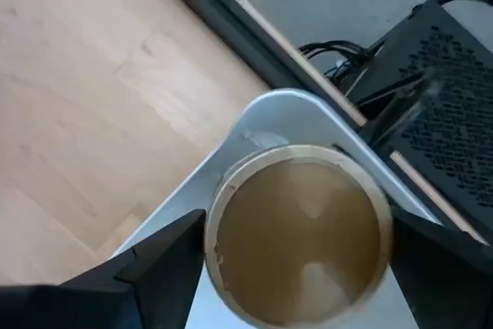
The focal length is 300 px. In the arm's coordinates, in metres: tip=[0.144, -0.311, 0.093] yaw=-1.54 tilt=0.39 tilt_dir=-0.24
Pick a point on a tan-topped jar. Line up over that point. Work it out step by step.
Tan-topped jar: at (297, 236)
Spot straight below the gripper: (290, 220)
Error right in the image ~ -0.001 m
Error up in the image ~ -0.003 m
Image right, in the arm's axes = (cos(yaw), sin(yaw)) = (cos(-1.54), sin(-1.54)) = (0.031, -1.000)
Image up, in the arm's axes = (-sin(yaw), cos(yaw)) = (1.000, 0.031)
Move = error right * image right + error up * image up = -0.001 * (0.031, -1.000) + (-0.003) * (1.000, 0.031) = (-0.003, 0.001) m
New position = tip + move = (0.144, -0.311) + (-0.003, 0.001) = (0.141, -0.310) m
Distance to move = sqrt((-0.003)**2 + 0.001**2) = 0.003 m
Lined up already (within 0.02 m)? 0.003 < 0.02, so yes
